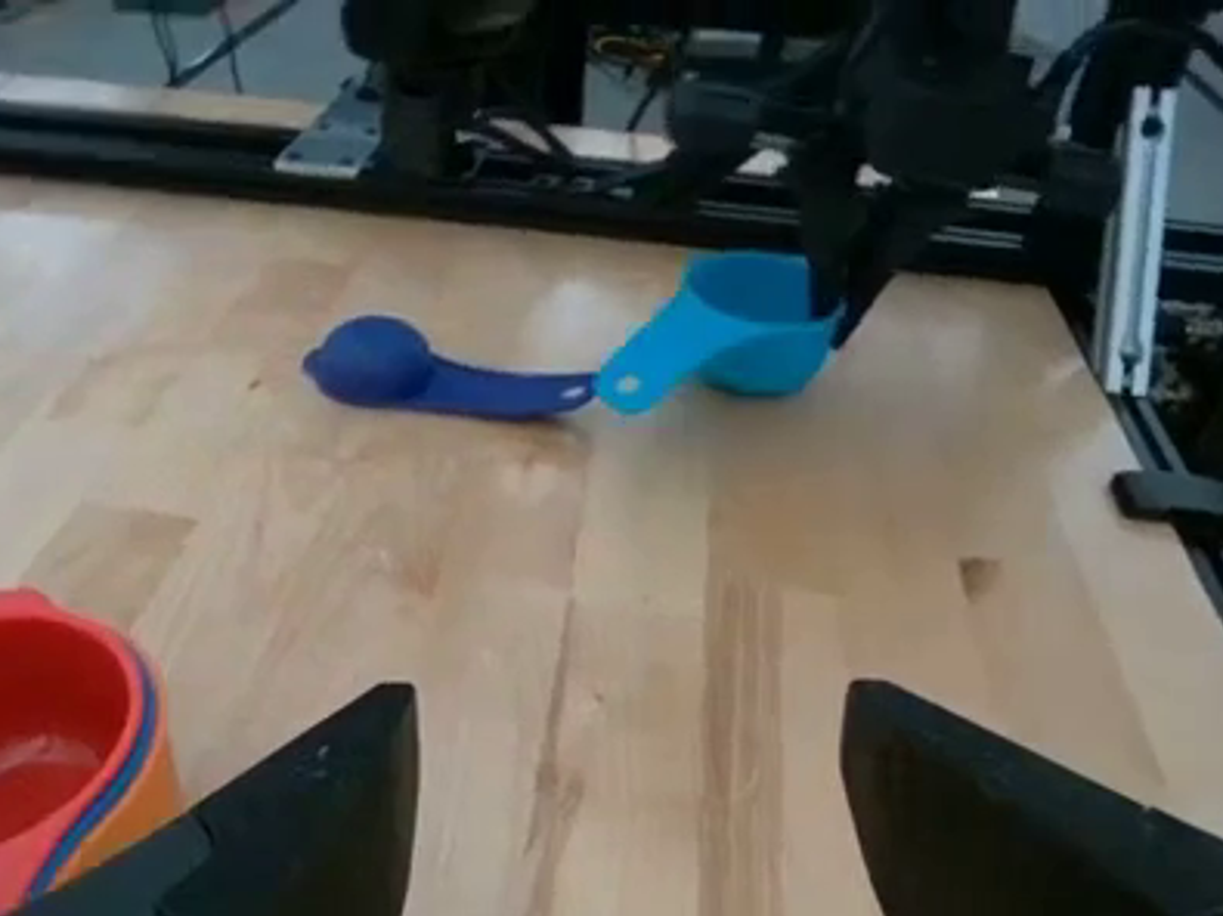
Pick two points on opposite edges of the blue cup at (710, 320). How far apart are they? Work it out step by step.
Actual size ≈ 5.6 cm
Edges: (703, 259), (719, 388)
Size in pixels = √((719 − 703)² + (388 − 259)²) = 130 px
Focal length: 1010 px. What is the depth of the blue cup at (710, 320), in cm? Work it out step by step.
Depth = focal length × actual size ÷ size in pixels = 1010 × 5.6 ÷ 130 = 43.5 cm
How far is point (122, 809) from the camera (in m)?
0.221
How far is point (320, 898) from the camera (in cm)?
7.5
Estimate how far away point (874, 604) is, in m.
0.351
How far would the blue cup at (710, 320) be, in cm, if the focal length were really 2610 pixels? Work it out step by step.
Depth = focal length × actual size ÷ size in pixels = 2610 × 5.6 ÷ 130 = 112.4 cm
